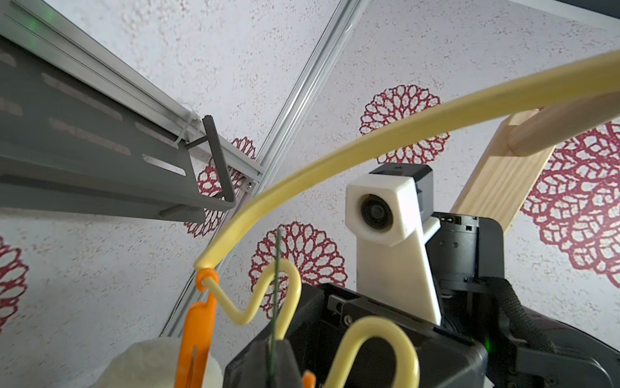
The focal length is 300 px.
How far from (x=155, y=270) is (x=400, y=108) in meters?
0.55

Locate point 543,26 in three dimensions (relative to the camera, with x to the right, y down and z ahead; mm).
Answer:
(445, -304, 629)

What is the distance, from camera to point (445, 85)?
0.64 m

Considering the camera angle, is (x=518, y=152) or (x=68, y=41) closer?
(x=68, y=41)

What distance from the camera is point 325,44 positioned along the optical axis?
2.140 ft

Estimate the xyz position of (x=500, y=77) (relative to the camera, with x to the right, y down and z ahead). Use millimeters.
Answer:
(366, -213, 627)

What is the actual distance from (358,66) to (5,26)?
609 mm

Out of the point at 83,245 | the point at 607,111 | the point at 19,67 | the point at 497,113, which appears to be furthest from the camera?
the point at 83,245

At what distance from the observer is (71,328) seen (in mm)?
373

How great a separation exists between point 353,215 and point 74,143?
0.19 metres

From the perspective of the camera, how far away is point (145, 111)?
0.28 metres

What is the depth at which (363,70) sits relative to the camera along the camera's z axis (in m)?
0.67

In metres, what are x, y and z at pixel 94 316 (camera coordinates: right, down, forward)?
(-0.311, 0.166, 0.405)

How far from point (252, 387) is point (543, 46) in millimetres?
779

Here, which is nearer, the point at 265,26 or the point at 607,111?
the point at 607,111

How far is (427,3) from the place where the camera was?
663 millimetres

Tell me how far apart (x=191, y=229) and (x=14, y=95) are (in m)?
0.39

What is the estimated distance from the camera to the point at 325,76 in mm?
669

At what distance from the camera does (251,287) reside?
641 millimetres

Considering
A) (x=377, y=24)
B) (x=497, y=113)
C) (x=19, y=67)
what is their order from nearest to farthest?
(x=497, y=113)
(x=19, y=67)
(x=377, y=24)

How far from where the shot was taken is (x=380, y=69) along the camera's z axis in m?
0.66

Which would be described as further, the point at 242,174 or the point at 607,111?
the point at 242,174

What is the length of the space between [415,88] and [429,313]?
22.08 inches
